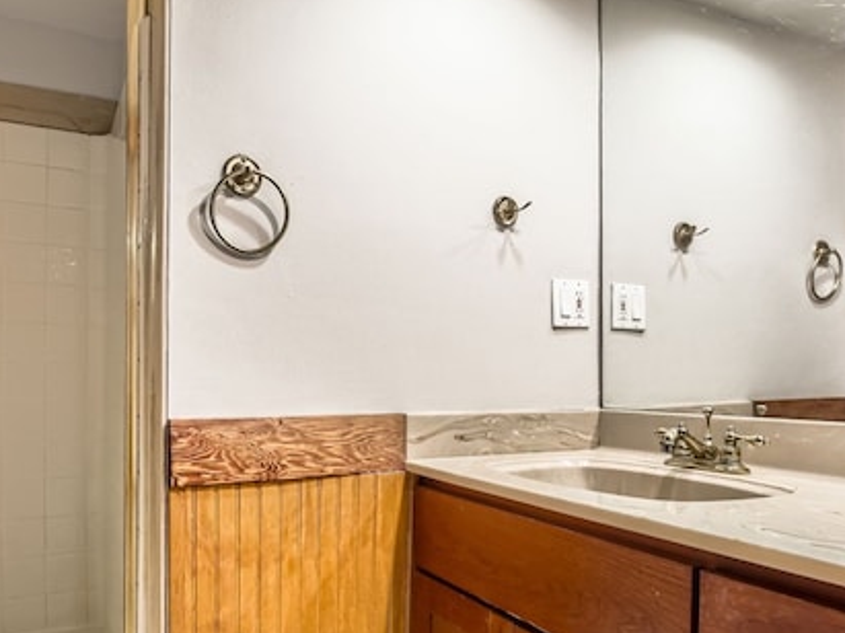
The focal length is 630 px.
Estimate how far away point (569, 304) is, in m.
1.506
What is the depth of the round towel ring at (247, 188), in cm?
116.1
